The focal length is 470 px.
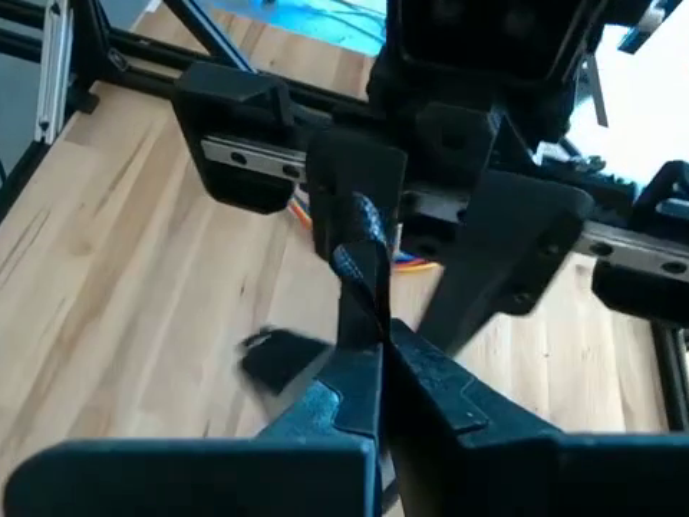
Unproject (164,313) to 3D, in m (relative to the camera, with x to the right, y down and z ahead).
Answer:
(-0.172, 0.053, 0.440)

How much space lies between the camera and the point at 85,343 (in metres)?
0.411

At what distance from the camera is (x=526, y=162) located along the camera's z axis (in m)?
0.145

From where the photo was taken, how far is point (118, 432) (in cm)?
38.3

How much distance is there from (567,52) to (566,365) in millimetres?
465

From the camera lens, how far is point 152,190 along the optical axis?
50.0 centimetres

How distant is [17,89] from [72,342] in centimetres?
32.0

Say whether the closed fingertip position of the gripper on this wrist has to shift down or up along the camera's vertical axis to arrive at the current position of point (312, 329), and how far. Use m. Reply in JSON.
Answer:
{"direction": "down", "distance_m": 0.053}

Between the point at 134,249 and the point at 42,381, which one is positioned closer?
the point at 42,381

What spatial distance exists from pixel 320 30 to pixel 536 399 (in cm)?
57.8

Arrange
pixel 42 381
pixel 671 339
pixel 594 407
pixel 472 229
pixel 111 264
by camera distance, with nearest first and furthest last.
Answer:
pixel 472 229
pixel 42 381
pixel 111 264
pixel 594 407
pixel 671 339

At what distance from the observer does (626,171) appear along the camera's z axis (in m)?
0.682

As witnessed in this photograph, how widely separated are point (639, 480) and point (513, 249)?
10.2 centimetres

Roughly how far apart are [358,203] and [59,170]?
1.551 feet

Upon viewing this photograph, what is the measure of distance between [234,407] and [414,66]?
354 millimetres

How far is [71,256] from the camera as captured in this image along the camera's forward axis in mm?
444

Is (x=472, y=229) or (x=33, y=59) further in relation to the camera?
(x=33, y=59)

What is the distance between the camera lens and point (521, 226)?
13.0 cm

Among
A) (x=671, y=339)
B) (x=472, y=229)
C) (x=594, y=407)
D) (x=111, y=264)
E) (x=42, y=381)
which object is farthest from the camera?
(x=671, y=339)

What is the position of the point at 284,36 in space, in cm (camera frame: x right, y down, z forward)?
(-8.5, -31.8, 66.4)

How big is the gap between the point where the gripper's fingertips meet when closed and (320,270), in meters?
0.392

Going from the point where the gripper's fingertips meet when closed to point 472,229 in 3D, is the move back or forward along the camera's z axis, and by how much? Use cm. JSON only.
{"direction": "forward", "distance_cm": 2.6}

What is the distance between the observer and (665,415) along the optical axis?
0.513 meters

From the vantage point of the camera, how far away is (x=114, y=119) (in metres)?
0.531

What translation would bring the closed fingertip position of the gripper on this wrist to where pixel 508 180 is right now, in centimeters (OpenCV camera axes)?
(3.6, -4.0, 1.9)

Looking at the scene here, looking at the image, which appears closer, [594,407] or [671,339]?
[594,407]

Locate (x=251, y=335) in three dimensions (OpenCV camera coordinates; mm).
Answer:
(-89, 74, 448)
